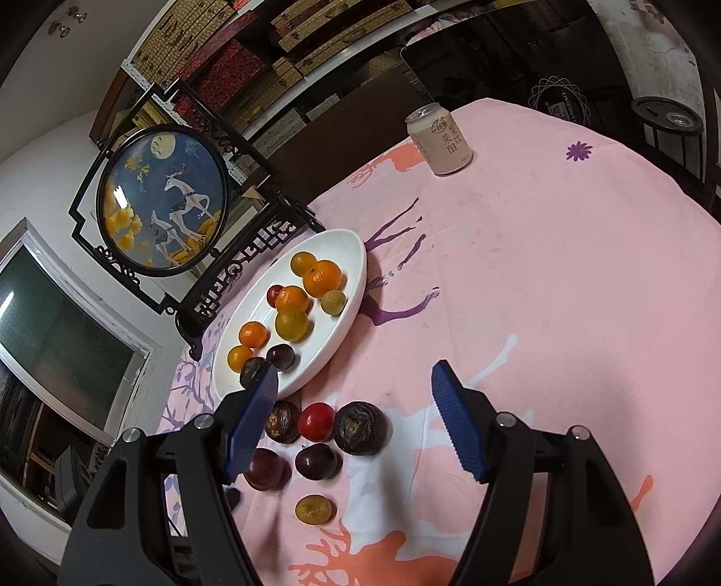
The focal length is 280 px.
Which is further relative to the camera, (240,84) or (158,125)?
(240,84)

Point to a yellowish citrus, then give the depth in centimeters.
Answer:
(292, 325), 28.5 centimeters

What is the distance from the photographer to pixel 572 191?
6.99 inches

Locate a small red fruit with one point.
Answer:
(273, 295)

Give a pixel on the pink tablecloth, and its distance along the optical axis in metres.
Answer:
(540, 270), 0.170 metres

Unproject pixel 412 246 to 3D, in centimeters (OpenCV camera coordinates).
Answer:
(5.9, -5.1, 28.7)

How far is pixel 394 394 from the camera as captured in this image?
0.195m

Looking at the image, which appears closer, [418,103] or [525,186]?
[525,186]

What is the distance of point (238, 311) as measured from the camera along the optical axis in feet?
1.345

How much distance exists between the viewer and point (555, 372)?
12.7cm

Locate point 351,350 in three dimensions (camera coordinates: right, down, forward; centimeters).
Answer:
(-0.5, 5.2, 25.1)

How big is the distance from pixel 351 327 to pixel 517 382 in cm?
16.8

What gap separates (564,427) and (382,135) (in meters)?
1.145

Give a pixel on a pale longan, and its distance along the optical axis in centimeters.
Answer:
(333,302), 27.5 centimeters

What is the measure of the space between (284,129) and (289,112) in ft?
0.267

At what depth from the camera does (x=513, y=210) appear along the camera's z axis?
220 millimetres

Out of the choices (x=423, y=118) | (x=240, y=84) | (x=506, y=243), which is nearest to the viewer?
(x=506, y=243)

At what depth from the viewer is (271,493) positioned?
0.639ft

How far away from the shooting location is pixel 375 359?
228mm

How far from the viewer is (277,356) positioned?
26.3 centimetres

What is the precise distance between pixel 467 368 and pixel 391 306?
0.337 feet

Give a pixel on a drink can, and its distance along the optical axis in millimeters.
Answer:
(439, 137), 297 millimeters

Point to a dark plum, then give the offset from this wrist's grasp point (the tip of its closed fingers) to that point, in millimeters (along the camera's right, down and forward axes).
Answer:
(281, 355), offset (-75, 24, 134)
